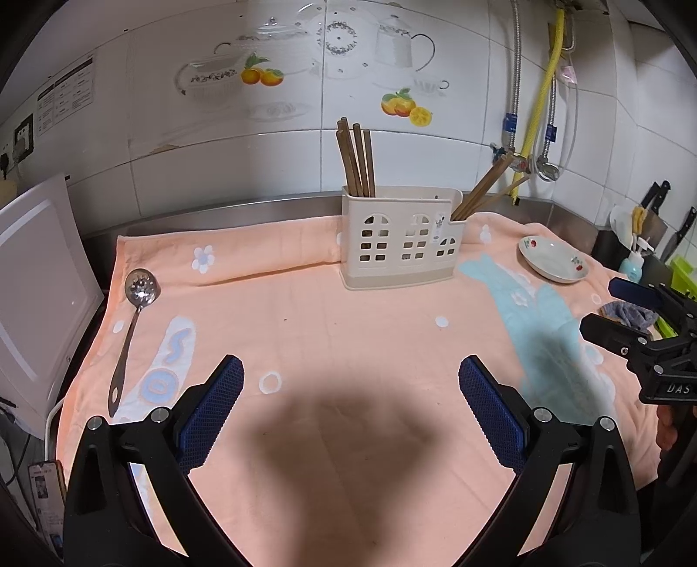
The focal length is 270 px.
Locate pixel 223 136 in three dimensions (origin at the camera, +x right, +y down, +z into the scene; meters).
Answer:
(-0.194, -0.221, 0.332)

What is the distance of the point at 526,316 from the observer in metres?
0.357

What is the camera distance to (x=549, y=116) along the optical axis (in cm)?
39.9

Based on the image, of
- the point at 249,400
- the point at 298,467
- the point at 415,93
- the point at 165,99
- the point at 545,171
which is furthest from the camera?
the point at 545,171

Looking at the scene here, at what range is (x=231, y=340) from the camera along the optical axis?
0.989 feet

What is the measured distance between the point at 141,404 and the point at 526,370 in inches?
17.97

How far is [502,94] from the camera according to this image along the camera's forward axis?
1.284ft

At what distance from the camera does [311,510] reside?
152 mm

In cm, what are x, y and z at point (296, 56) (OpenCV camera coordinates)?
(-8.2, -33.7, 29.0)

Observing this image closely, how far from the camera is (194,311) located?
34.0 centimetres

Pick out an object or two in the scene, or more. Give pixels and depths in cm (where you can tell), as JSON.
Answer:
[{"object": "metal slotted spoon", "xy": [131, 332], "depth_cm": 28.9}, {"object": "white appliance", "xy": [35, 279]}, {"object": "towel", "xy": [327, 332], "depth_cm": 32.5}, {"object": "cream utensil holder", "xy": [401, 238], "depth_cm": 36.4}, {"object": "small white dish", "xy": [553, 260], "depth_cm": 49.6}]

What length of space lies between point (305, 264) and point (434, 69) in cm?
42.0

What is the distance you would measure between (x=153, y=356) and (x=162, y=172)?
0.283 metres

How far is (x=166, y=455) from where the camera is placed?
0.047m

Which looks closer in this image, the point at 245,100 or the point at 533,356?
the point at 533,356

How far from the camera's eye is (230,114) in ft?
1.035

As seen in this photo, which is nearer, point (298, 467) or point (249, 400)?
point (298, 467)

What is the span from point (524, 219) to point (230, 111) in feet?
2.198
